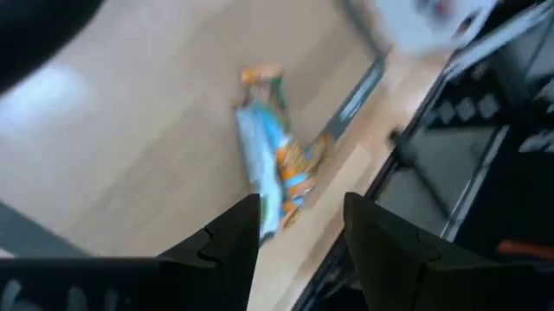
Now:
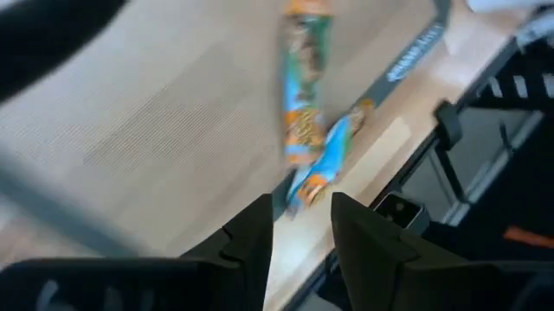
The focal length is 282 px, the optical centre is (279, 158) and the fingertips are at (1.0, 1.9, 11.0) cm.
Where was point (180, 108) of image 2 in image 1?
[162, 165]
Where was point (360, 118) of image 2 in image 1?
[320, 151]
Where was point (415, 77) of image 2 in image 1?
[365, 112]
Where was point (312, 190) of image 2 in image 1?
[285, 214]
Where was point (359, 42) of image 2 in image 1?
[312, 91]
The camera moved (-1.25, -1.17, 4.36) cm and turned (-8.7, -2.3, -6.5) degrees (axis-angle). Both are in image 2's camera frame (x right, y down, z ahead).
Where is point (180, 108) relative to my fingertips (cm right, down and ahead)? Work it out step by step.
In image 1: (162, 165)
Lens distortion: small
Corrected for the turn = (162, 165) rotated by (8.7, 2.3, 6.5) degrees = (176, 110)
Disparity in x = 176 − 180 = -4 px, too small to triangulate
Depth ≈ 21.0 cm
Right of the camera = (x − centre x) × depth / focal length = (180 − 279) × 21.0 / 282 = -7.4 cm
Down from the camera = (y − centre y) × depth / focal length = (108 − 158) × 21.0 / 282 = -3.7 cm
From the fingertips = (right, down, depth) − fingertips = (-7.4, -3.7, 21.0) − (1.0, 1.9, 11.0) = (-8.4, -5.6, 10.0) cm
Would closing now pinch that exact spot? no
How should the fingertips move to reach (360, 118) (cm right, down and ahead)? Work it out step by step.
In image 1: (320, 151)
Lens distortion: small
Corrected for the turn = (320, 151) rotated by (8.7, 2.3, 6.5) degrees = (335, 113)
Disparity in x = 335 − 360 = -25 px
Pixels from centre = 335 − 279 = 56 px
Depth = (focal length × move right − pixels from centre × move ahead) / disparity = (282 × (-1.25) − 56 × 4.36) / (-25) = (-352.5 − 244.16) / (-25) = -596.66 / (-25) = 23.9 cm
Right of the camera = (x − centre x) × depth / focal length = (360 − 279) × 23.9 / 282 = 6.9 cm
Down from the camera = (y − centre y) × depth / focal length = (118 − 158) × 23.9 / 282 = -3.4 cm
From the fingertips = (right, down, depth) − fingertips = (6.9, -3.4, 23.9) − (1.0, 1.9, 11.0) = (5.9, -5.3, 12.9) cm
Would closing now pinch that exact spot? no
